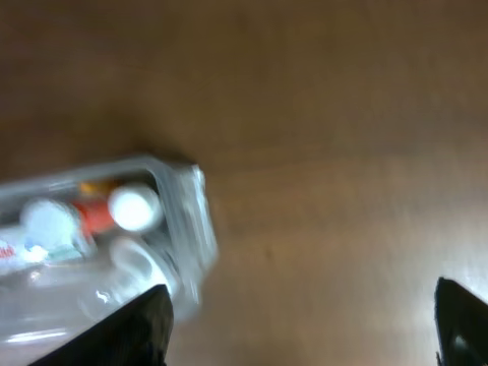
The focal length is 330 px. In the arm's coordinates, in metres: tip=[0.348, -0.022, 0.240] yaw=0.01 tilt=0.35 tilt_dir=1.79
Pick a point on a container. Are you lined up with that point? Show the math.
Container: at (36, 305)
Where the gripper would land: (309, 194)
Error right in the picture: about -0.323 m
Error up in the picture: about -0.140 m
Picture right, in the arm's axes = (cos(yaw), sin(yaw)) = (cos(0.01), sin(0.01)) = (1.000, 0.010)
Picture up, in the arm's axes = (-sin(yaw), cos(yaw)) = (-0.010, 1.000)
Move = error right * picture right + error up * picture up = -0.323 * (1.000, 0.010) + (-0.140) * (-0.010, 1.000) = (-0.322, -0.143) m
Target = tip + move = (0.348, -0.022) + (-0.322, -0.143) = (0.026, -0.165) m
Distance to move = sqrt((-0.322)^2 + (-0.143)^2) = 0.352 m
Lined up (within 0.02 m)? 0.352 >= 0.02, so no
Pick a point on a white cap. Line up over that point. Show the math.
White cap: at (133, 202)
Where the gripper would land: (309, 194)
Error right in the picture: about -0.122 m
Error up in the picture: about 0.007 m, ignoring height (the point only appears below the landing spot because of the viewpoint)
Picture right, in the arm's axes = (cos(yaw), sin(yaw)) = (cos(0.01), sin(0.01)) = (1.000, 0.010)
Picture up, in the arm's axes = (-sin(yaw), cos(yaw)) = (-0.010, 1.000)
Move = error right * picture right + error up * picture up = -0.122 * (1.000, 0.010) + 0.007 * (-0.010, 1.000) = (-0.122, 0.006) m
Target = tip + move = (0.348, -0.022) + (-0.122, 0.006) = (0.226, -0.016) m
Distance to move = sqrt((-0.122)^2 + 0.006^2) = 0.122 m
Lined up already (within 0.02 m)? 0.122 >= 0.02, so no
